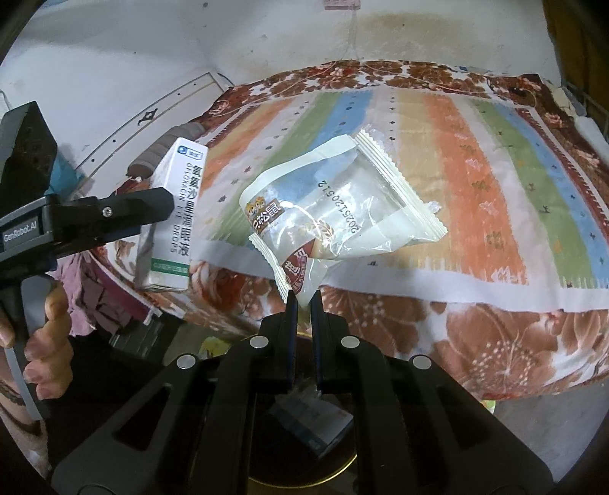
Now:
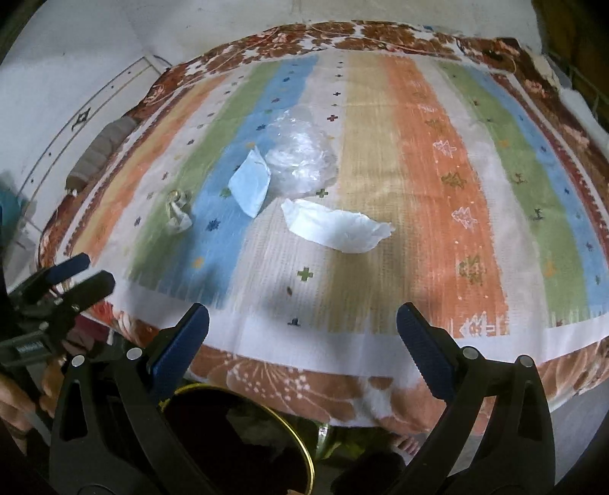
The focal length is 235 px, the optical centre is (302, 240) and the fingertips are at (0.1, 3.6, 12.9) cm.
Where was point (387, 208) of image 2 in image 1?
[434, 198]
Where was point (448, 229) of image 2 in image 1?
[477, 214]
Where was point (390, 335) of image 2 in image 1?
[443, 272]
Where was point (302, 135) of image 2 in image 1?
[367, 150]
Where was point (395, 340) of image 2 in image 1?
[446, 275]
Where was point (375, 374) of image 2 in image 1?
[434, 300]
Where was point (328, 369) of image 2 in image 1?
[399, 294]
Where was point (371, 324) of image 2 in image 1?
[429, 264]
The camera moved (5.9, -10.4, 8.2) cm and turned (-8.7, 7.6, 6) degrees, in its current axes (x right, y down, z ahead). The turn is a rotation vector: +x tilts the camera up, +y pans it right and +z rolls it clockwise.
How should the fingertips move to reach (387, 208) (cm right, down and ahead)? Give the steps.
Match in image 1: (434, 198)
Lens distortion: too large to triangulate
Depth by eye ≈ 26.7 cm
Right of the camera ≈ 10.3 cm
Down from the camera ≈ -3.8 cm
Offset = (right, down, depth) − fingertips = (10.3, -3.8, 26.7) − (0.1, 3.6, 12.9) = (10.2, -7.4, 13.8) cm
If I closed now, would that point be between the fingertips? no
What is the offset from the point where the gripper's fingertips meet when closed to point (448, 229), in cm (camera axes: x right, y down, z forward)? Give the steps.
Match in image 1: (477, 214)
Lens distortion: too large to triangulate
Depth by eye ≈ 23.7 cm
Right of the camera ≈ 17.3 cm
Down from the camera ≈ -1.3 cm
Offset = (right, down, depth) − fingertips = (17.3, -1.3, 23.7) − (0.1, 3.6, 12.9) = (17.2, -4.9, 10.8) cm
If I closed now, would that point be between the fingertips? no
